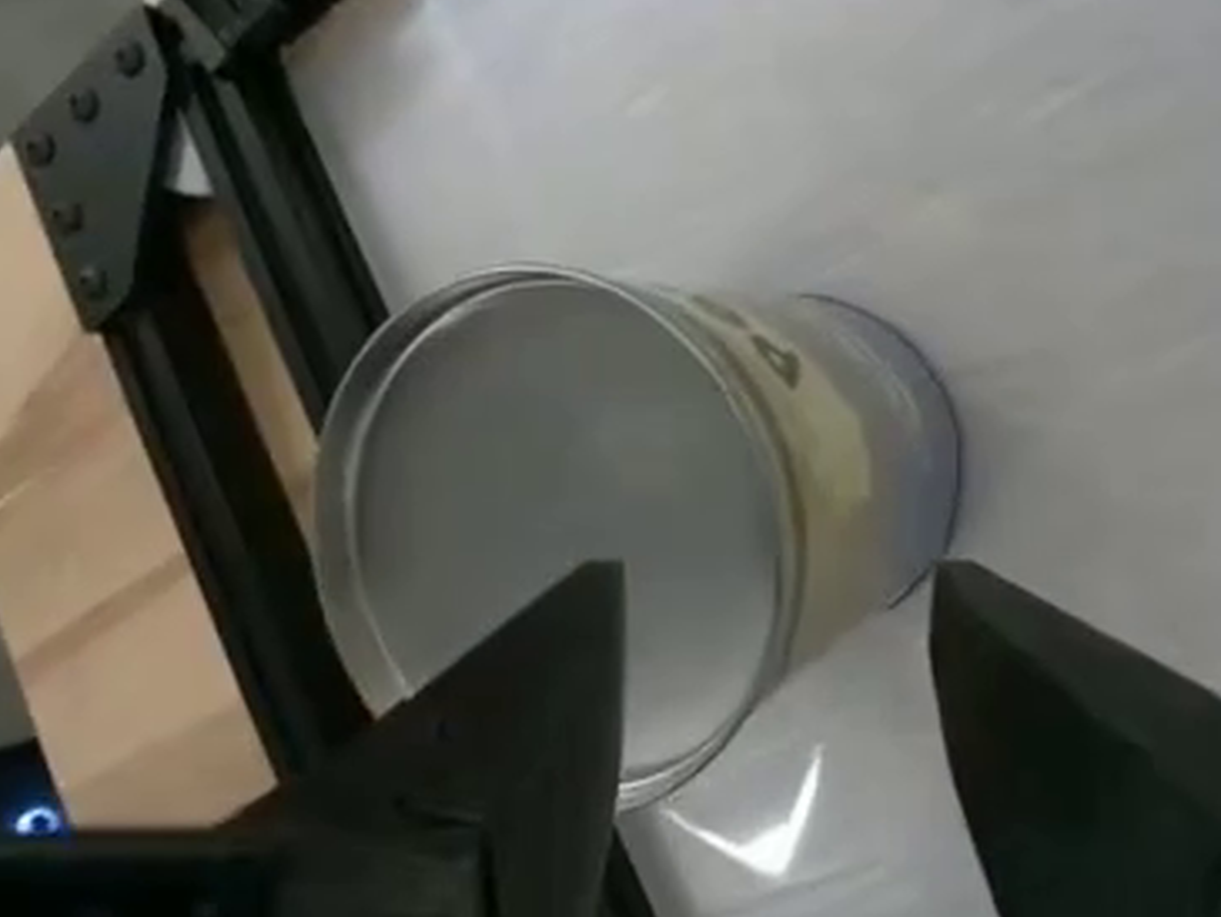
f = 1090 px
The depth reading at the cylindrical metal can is 114mm.
